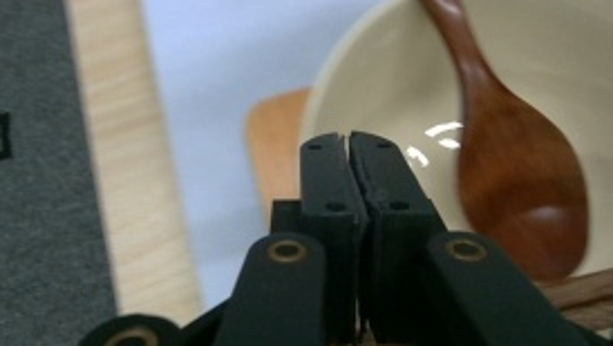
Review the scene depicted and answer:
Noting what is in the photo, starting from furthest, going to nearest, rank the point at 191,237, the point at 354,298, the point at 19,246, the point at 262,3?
the point at 19,246 → the point at 262,3 → the point at 191,237 → the point at 354,298

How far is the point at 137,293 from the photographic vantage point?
0.713 ft

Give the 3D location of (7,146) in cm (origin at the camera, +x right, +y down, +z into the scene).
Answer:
(-57.5, -5.2, 92.5)

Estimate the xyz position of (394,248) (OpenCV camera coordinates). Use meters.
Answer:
(0.014, 0.012, 0.078)

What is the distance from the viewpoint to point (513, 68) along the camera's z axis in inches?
6.78

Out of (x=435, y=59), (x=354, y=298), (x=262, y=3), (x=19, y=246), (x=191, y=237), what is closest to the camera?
(x=354, y=298)

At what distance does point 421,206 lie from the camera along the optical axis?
0.261 ft

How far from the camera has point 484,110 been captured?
150mm

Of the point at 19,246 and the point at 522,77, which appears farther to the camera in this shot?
the point at 19,246

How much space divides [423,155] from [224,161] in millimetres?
83

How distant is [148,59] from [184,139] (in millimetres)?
60

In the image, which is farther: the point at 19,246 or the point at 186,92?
the point at 19,246

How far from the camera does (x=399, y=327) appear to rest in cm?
8.2

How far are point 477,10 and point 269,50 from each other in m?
0.097

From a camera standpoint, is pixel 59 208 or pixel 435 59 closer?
pixel 435 59

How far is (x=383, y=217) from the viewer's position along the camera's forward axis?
77mm

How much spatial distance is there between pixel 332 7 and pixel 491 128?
102mm

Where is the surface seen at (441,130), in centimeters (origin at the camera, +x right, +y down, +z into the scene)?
(5.3, -1.7, 18.9)

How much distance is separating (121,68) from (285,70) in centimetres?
9.0

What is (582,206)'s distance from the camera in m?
0.163

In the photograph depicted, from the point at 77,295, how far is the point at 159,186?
735 millimetres

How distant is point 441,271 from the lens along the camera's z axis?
6.6cm

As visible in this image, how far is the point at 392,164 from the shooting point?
0.093 metres
